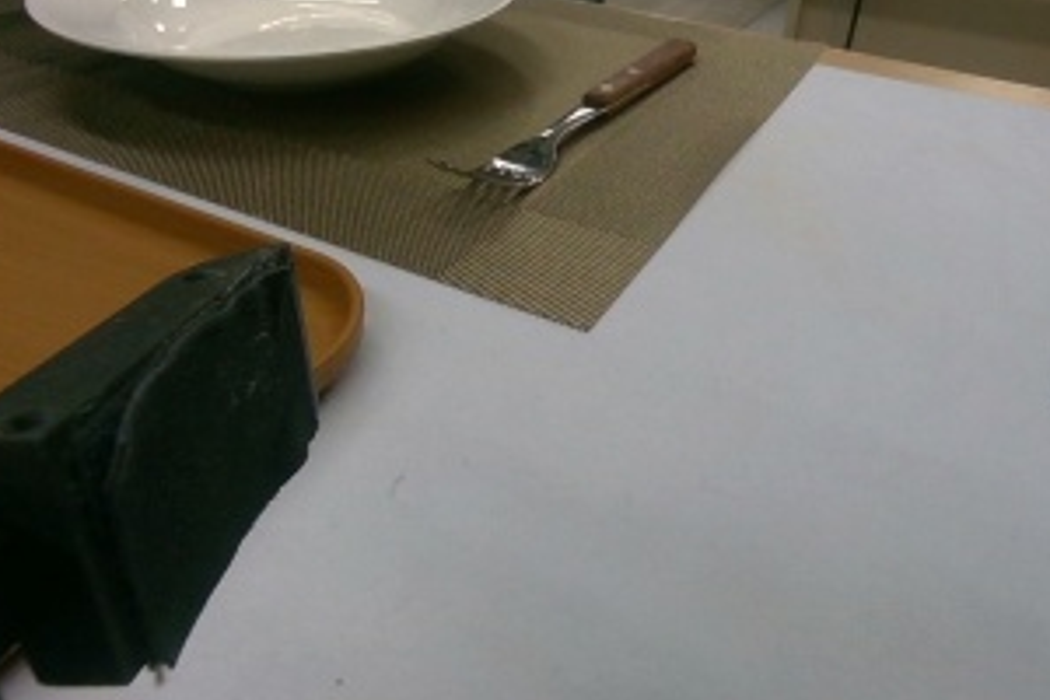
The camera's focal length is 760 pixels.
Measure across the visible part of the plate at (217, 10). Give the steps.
Real span ≈ 19.0 cm
Edges: (26, 10), (498, 10)
Apparent span = 498 - 26 = 472 px
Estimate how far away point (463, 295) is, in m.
0.23
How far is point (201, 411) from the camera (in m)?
0.07
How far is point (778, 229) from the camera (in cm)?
27.0
